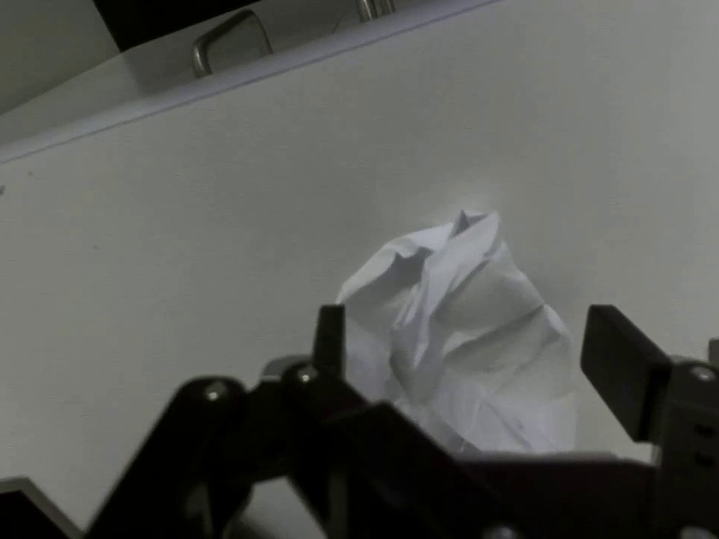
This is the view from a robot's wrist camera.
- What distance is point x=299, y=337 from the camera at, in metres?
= 0.203
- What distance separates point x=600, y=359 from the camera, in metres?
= 0.152
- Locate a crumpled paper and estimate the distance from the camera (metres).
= x=470, y=337, 0.174 m
